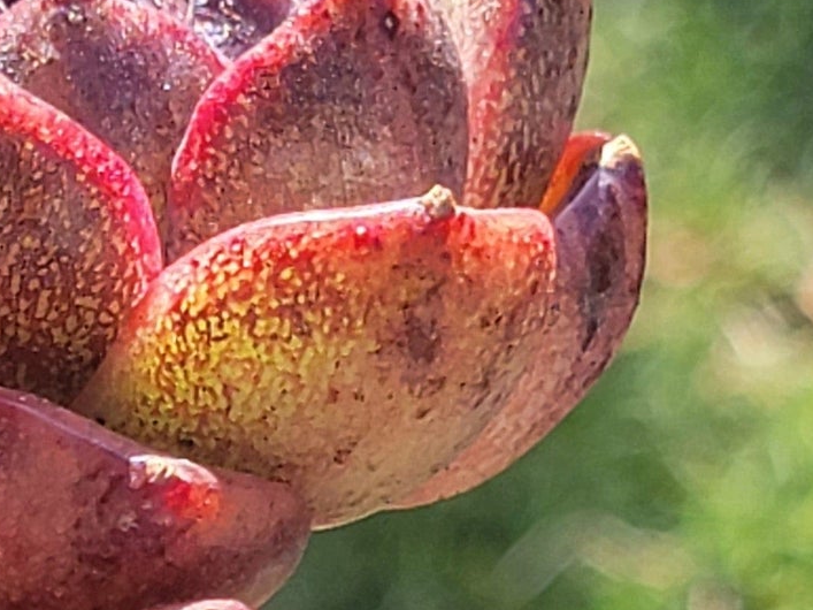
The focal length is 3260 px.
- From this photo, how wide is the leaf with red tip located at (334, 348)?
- ~0.5 inches
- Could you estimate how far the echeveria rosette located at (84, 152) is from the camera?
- ~5.0 inches
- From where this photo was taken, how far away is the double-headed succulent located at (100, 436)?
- ~5.0 inches
